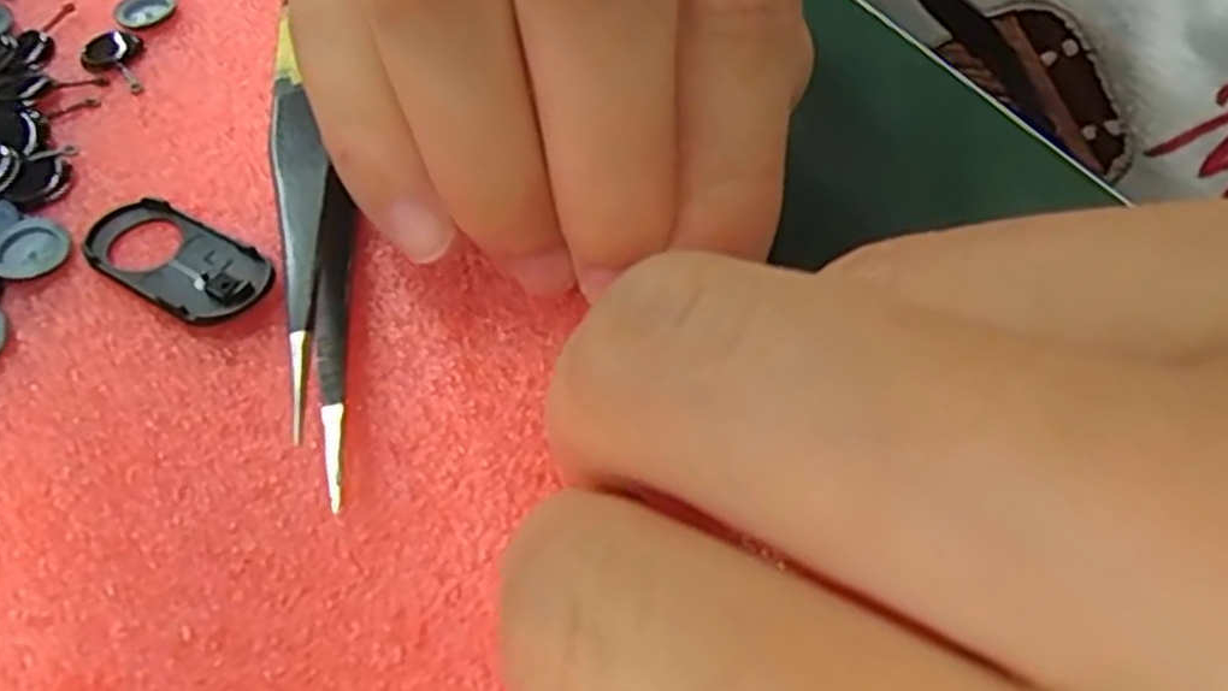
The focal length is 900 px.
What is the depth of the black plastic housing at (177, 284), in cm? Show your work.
Edge pixels: (97, 220), (255, 304)
Real size ~ 2.5 cm
Size in the image = sqrt((255 - 97)**2 + (304 - 220)**2) = 179 px
Depth = focal length * real size / size in the image = 900 * 2.5 / 179 = 12.6 cm
